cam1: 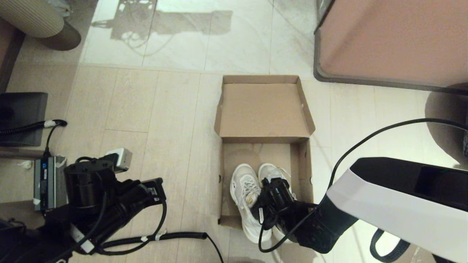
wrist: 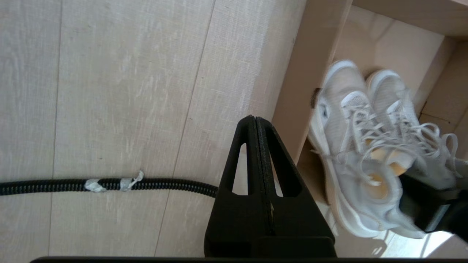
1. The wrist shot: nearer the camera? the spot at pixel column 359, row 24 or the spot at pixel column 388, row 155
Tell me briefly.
The spot at pixel column 388, row 155, I think.
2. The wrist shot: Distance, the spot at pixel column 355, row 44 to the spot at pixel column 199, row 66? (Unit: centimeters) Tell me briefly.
approx 27.3 centimetres
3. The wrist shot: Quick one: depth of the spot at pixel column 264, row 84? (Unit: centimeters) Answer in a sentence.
It's roughly 41.3 centimetres from the lens.
